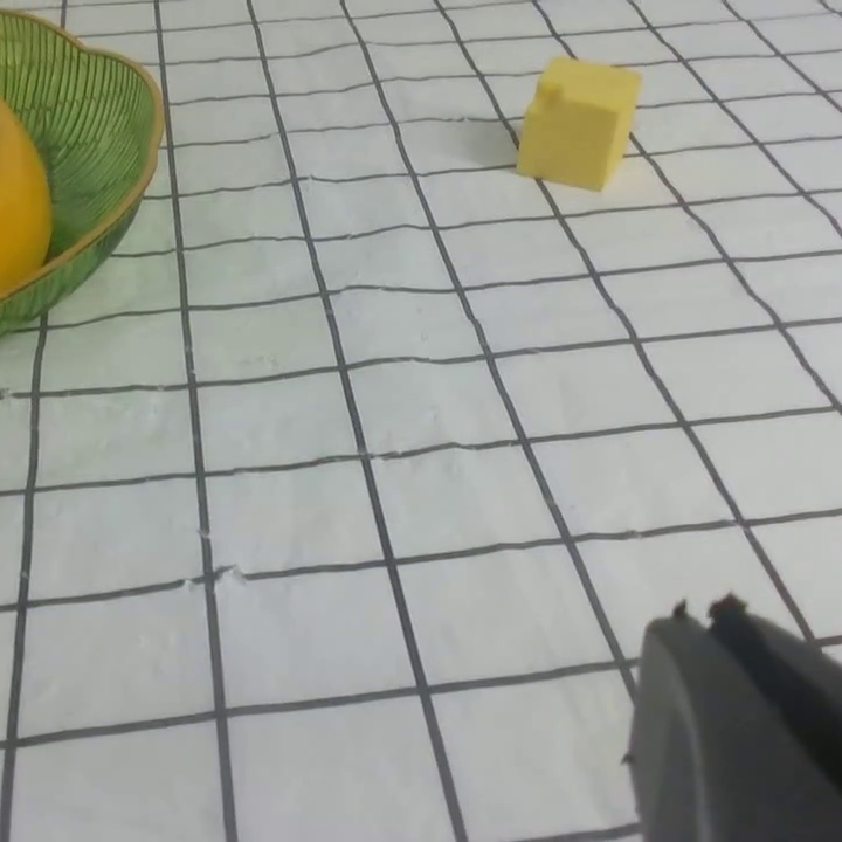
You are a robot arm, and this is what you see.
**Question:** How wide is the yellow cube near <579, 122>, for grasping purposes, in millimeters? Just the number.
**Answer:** 41

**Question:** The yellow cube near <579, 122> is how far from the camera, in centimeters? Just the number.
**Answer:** 40.0

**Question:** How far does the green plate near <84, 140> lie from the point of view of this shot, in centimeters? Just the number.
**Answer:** 43.3

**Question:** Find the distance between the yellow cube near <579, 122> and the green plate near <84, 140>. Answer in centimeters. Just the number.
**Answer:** 19.5

